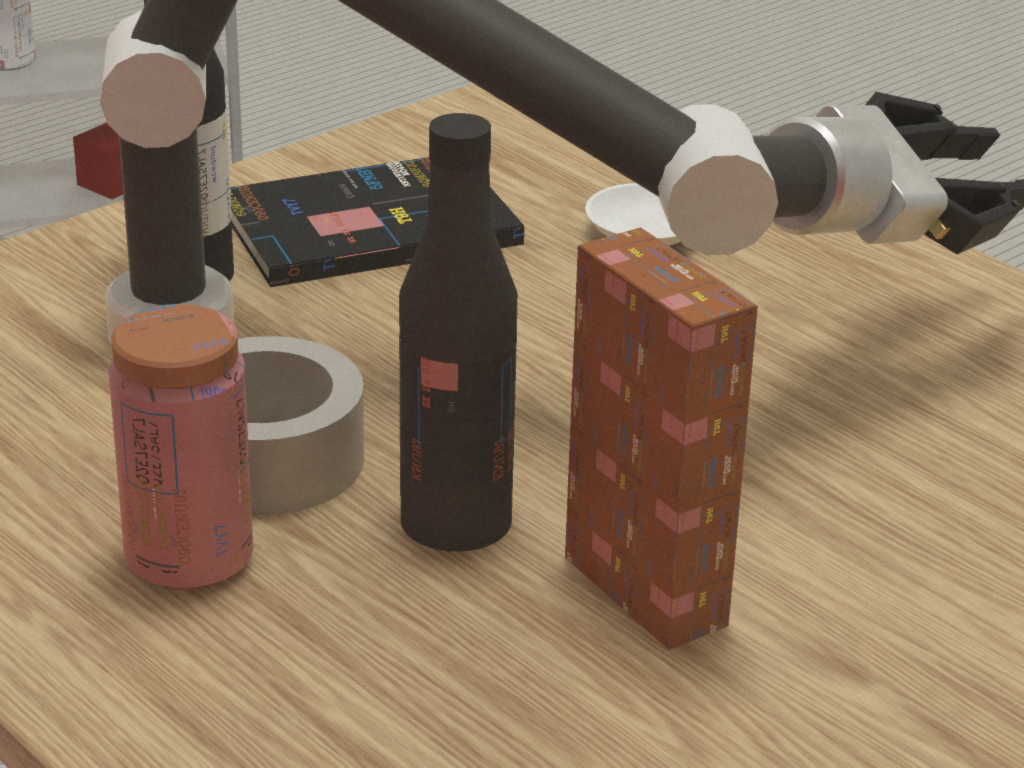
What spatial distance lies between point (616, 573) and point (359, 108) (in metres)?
2.861

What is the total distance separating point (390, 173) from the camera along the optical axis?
4.960ft

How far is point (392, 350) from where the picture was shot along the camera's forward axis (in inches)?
52.56

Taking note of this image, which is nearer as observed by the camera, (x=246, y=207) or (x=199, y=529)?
(x=199, y=529)

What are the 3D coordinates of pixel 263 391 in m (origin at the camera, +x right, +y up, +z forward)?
(-0.141, -0.004, 1.250)

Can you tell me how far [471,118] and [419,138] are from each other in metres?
0.528

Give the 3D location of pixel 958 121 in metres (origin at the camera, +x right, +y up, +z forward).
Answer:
(0.791, 0.465, 3.902)

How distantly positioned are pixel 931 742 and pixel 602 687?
158 millimetres

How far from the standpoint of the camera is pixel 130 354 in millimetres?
1058

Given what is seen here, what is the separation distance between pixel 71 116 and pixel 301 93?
40.8 centimetres

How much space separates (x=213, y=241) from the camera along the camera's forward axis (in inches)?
54.20

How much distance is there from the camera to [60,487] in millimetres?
1201

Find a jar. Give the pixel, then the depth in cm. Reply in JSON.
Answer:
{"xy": [181, 446], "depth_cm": 107.2}

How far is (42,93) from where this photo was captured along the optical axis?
9.802 feet

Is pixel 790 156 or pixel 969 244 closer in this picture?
pixel 790 156

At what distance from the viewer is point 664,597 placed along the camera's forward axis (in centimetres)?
107.9

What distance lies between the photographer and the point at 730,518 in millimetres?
1070

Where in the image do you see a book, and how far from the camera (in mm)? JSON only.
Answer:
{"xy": [344, 221], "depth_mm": 1449}

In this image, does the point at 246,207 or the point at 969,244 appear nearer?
the point at 969,244
